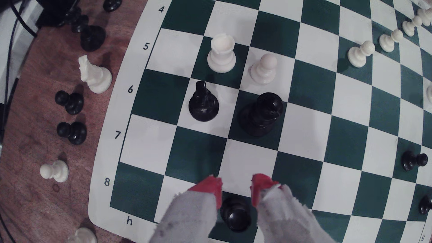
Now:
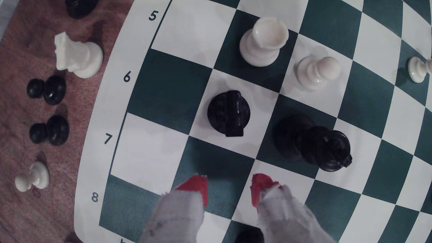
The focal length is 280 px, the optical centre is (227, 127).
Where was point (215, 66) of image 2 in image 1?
[191, 76]
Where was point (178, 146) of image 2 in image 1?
[169, 134]
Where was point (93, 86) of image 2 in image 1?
[105, 98]
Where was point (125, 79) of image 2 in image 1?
[129, 91]
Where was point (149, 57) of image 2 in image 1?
[145, 74]
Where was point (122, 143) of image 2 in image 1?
[129, 136]
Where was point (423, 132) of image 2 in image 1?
[374, 107]
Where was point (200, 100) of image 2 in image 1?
[183, 100]
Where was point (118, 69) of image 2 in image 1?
[123, 85]
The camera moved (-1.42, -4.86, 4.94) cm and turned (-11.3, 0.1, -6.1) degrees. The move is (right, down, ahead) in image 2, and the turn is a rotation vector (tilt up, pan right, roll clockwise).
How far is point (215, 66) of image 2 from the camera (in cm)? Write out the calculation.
Match in image 1: (191, 76)
Lens distortion: small
Without the rotation = (191, 76) rotated by (11.3, -0.1, 6.1) degrees = (197, 12)
Parallax in y = 12 − 66 = -54 px
Pixels from centre = 12 − 127 = -115 px
Depth = (focal length × move down − pixels from centre × move ahead) ÷ parallax = (280 × (-4.86) − (-115) × 4.94) ÷ (-54) = (-1360.8 − (-568.1)) ÷ (-54) = -792.7 ÷ (-54) = 14.7 cm
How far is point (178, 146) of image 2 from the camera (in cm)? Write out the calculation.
Match in image 1: (169, 134)
Lens distortion: small
Without the rotation = (169, 134) rotated by (11.3, -0.1, 6.1) degrees = (170, 72)
Parallax in y = 72 − 146 = -74 px
Pixels from centre = 72 − 127 = -55 px
Depth = (focal length × move down − pixels from centre × move ahead) ÷ parallax = (280 × (-4.86) − (-55) × 4.94) ÷ (-74) = (-1360.8 − (-271.7)) ÷ (-74) = -1089.1 ÷ (-74) = 14.7 cm
